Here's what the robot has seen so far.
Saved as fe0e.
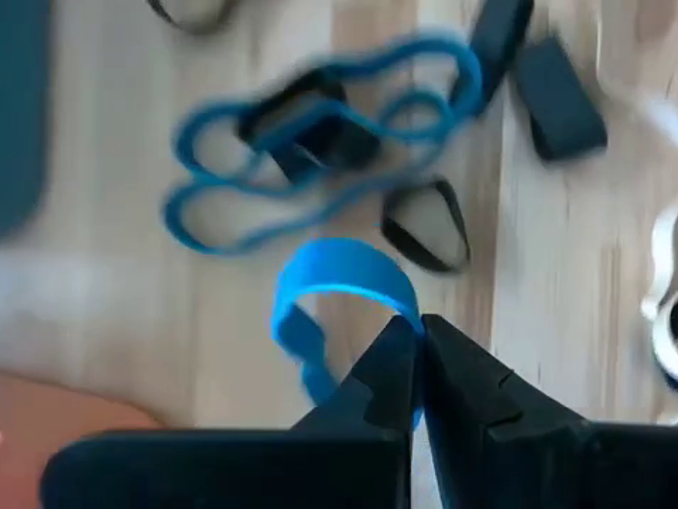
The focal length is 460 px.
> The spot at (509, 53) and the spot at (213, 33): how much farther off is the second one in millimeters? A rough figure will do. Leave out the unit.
48
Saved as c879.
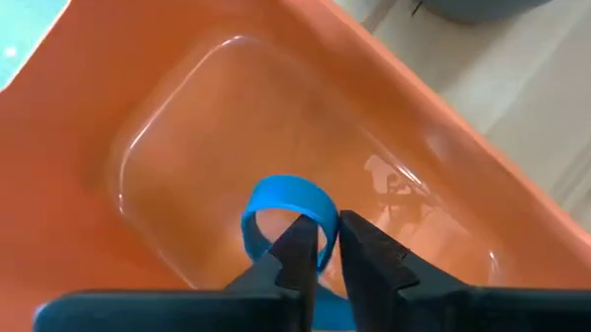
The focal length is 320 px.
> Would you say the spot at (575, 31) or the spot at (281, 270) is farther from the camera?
spot at (575, 31)
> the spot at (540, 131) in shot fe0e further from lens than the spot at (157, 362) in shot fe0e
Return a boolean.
false
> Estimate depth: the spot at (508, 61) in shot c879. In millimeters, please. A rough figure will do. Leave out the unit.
178
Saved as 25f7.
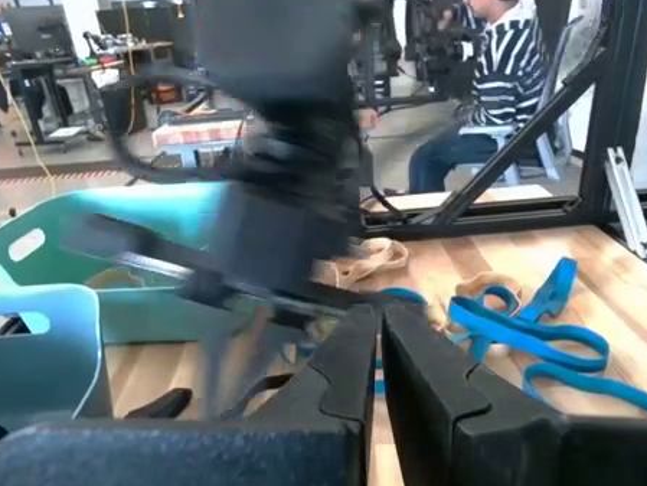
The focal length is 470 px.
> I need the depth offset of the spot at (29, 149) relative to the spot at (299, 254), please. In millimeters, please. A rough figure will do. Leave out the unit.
4806
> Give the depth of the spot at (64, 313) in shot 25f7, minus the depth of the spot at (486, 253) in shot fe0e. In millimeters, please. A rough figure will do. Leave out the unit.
154
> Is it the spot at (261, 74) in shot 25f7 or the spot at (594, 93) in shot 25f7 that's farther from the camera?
spot at (594, 93) in shot 25f7
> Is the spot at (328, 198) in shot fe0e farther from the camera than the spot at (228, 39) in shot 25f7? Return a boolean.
true
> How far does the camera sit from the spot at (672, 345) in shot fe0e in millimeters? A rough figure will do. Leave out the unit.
169
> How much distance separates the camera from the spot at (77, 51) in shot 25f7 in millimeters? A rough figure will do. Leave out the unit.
4752
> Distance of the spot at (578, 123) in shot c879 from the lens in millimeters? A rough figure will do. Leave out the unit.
174
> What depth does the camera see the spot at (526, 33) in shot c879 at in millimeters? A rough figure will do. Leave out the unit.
176
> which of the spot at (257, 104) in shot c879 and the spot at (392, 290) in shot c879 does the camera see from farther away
spot at (257, 104) in shot c879
